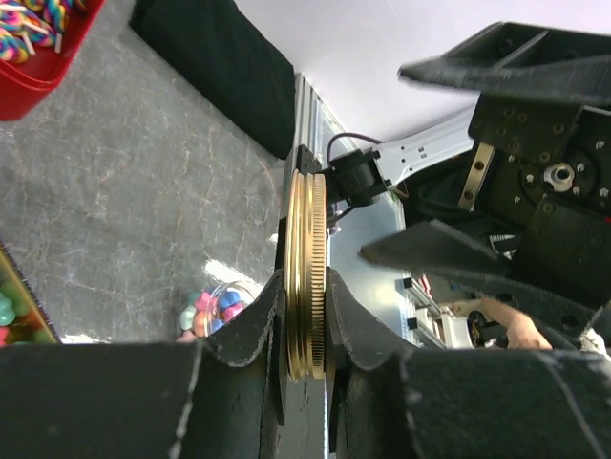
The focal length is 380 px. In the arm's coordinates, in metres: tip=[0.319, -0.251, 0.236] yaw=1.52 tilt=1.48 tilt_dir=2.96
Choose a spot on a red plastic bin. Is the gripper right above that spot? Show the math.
Red plastic bin: pixel (26, 83)
Where the gripper would land: (49, 353)
Gap right in the image ~ -0.091 m
Gap up in the image ~ 0.156 m
Image right, in the arm's axes = (cos(yaw), sin(yaw)) = (cos(1.52), sin(1.52)) = (0.051, 0.999)
Image up, in the arm's axes = (-sin(yaw), cos(yaw)) = (-0.999, 0.051)
Move = gap right * image right + gap up * image up = -0.091 * (0.051, 0.999) + 0.156 * (-0.999, 0.051) = (-0.160, -0.083) m
New position = tip + move = (0.319, -0.251) + (-0.160, -0.083) = (0.159, -0.334) m
Distance to move = sqrt((-0.160)**2 + (-0.083)**2) = 0.180 m
Lined up (within 0.02 m)? 0.180 >= 0.02, so no
